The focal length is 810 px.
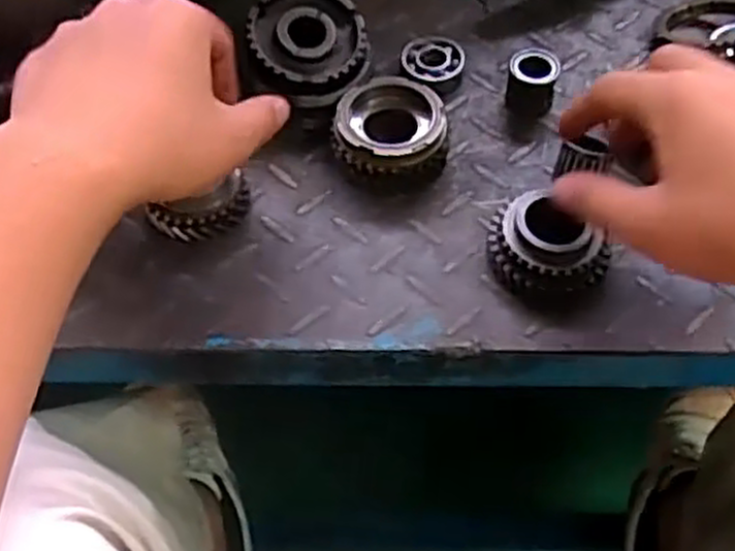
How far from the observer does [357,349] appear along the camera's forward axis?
1.330 feet

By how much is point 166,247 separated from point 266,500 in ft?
1.830

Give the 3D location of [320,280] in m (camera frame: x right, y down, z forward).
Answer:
(-0.025, 0.002, 0.429)

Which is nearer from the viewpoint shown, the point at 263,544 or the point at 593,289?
the point at 593,289

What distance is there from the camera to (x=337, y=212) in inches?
17.75

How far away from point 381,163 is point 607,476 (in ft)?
2.117

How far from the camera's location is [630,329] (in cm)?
40.6

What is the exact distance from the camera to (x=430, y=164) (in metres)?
0.473

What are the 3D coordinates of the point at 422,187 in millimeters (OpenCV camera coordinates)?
(32, -50, 463)

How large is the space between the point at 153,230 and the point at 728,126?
28.9 centimetres

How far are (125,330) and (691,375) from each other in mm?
289

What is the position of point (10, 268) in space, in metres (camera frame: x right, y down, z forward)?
(-0.121, -0.002, 0.280)

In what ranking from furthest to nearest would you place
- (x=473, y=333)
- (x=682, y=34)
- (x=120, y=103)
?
(x=682, y=34)
(x=473, y=333)
(x=120, y=103)

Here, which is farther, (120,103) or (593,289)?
(593,289)

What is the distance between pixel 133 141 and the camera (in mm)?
316

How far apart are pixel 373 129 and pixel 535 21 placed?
16.8 cm

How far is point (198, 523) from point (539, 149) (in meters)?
0.354

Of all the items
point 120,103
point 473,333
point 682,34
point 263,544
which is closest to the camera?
point 120,103

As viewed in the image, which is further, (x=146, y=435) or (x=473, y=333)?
(x=146, y=435)

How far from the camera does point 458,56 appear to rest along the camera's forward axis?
1.664ft

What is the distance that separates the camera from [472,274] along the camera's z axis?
427mm

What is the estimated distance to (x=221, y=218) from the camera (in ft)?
1.447

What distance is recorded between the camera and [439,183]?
466 millimetres
